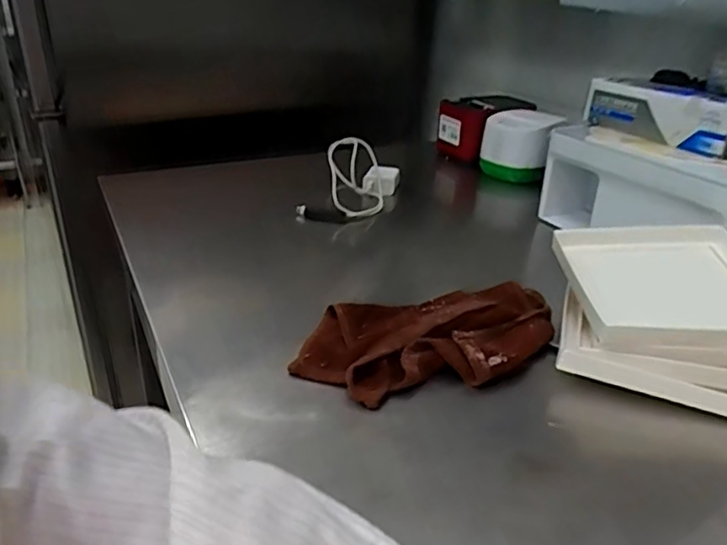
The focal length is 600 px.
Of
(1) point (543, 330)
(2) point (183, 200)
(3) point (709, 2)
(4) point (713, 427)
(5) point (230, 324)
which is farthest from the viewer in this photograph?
(5) point (230, 324)

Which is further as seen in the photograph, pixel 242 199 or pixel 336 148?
pixel 242 199

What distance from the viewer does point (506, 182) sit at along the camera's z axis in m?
1.09

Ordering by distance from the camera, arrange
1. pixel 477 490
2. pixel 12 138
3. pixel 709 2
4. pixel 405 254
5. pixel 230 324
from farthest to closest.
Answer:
pixel 12 138 → pixel 230 324 → pixel 405 254 → pixel 709 2 → pixel 477 490

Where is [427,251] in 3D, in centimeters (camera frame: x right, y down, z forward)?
(13.3, -4.3, 125.4)

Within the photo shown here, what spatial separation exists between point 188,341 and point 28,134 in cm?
150.9

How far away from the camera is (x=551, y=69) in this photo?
3.974ft

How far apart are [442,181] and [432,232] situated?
112 millimetres

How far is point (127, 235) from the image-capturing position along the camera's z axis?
1.24 meters

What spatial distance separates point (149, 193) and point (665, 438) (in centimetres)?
95.7

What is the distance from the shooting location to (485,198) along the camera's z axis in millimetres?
1109

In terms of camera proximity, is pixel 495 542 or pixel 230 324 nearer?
pixel 495 542

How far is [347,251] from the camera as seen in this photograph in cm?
142.0

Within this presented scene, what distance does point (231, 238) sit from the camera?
129.7 cm

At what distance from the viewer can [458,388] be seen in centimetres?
53.9

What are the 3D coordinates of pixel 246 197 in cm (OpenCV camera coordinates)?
(-23.4, -15.0, 118.9)

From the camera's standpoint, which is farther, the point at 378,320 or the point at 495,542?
the point at 378,320

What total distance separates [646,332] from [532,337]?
0.10 meters

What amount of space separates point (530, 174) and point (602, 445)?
625 mm

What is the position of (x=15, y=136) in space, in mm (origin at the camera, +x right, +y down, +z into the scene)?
(-1460, -570, 2506)

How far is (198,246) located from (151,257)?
4.27 inches

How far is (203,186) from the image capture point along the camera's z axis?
114.2 cm

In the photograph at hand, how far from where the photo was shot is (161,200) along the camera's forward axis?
116.6cm
